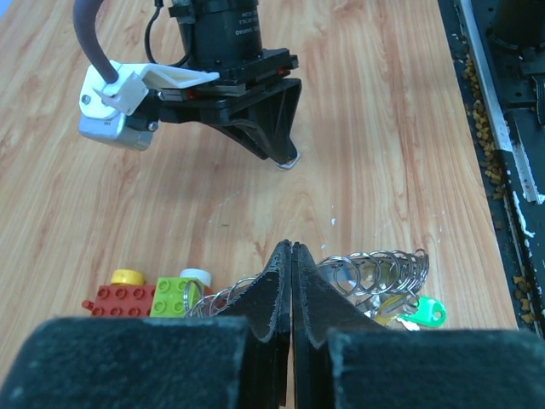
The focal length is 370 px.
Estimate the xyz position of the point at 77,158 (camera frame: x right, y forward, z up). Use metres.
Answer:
(-0.230, 0.449, 0.054)

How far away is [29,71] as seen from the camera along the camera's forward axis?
22.15 inches

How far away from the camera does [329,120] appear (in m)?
0.40

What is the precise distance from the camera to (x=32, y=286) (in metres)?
0.37

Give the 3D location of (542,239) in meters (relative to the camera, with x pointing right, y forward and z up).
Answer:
(0.224, 0.289, -0.029)

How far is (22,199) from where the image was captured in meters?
0.43

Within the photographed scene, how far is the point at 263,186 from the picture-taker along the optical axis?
0.37 meters

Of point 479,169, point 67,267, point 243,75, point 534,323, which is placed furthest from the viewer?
point 67,267

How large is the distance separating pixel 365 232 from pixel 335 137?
113 mm

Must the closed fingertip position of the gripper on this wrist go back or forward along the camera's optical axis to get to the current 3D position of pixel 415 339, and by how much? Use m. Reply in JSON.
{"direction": "back", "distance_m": 0.117}

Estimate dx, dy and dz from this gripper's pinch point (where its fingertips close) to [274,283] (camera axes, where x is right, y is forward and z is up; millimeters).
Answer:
(-8, -47, -3)

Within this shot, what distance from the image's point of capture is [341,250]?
1.056 feet

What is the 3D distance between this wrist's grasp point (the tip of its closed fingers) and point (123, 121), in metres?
0.14

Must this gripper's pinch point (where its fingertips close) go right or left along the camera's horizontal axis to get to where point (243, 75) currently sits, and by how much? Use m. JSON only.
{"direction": "left", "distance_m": 0.028}

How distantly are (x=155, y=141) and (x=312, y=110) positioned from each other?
0.606 ft

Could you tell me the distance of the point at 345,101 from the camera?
1.332 ft

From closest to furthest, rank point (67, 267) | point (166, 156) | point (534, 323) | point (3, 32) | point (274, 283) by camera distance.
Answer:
point (274, 283), point (534, 323), point (67, 267), point (166, 156), point (3, 32)

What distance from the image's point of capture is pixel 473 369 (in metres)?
0.03

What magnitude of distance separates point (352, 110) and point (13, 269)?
0.39m

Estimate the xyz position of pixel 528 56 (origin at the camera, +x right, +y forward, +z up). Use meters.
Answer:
(0.271, 0.370, 0.157)

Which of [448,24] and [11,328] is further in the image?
[448,24]

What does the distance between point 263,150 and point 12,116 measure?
0.40 m

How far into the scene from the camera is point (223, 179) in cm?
38.8

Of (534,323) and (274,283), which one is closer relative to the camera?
(274,283)

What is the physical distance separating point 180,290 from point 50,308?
16.2 centimetres

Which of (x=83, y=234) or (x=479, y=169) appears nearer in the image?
(x=479, y=169)

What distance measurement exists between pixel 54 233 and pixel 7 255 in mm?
51
